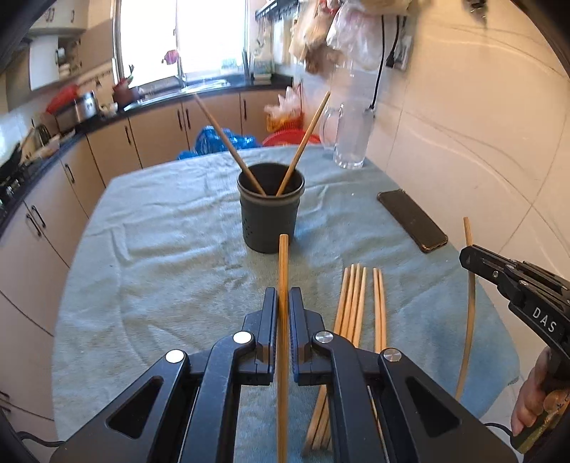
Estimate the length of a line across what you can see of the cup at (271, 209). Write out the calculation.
True size: about 12.4 cm
Edges: (271, 162), (271, 254)
Apparent size = 254 - 162 = 92 px
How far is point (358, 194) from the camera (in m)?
0.415
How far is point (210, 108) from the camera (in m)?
1.134
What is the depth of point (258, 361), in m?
0.072
